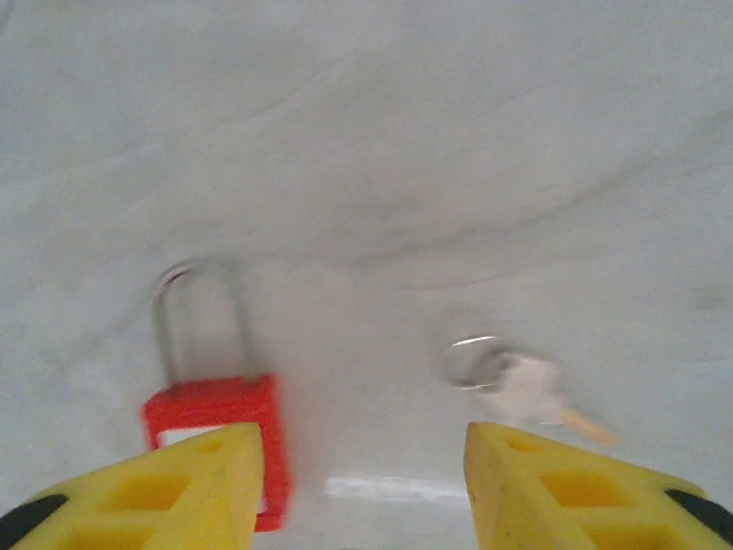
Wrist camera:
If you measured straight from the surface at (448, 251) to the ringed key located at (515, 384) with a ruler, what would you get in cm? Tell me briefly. I get 5.1 cm.
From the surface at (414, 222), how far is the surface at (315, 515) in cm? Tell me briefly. About 11.0 cm, straight-line.
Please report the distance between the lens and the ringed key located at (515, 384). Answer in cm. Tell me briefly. Its depth is about 15.3 cm.
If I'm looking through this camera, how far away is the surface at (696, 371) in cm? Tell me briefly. That's 15.1 cm.
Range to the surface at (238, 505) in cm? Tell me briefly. Roughly 7.7 cm.
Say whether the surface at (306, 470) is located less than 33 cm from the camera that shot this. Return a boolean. true
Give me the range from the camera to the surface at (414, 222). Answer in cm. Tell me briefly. It's 14.6 cm away.
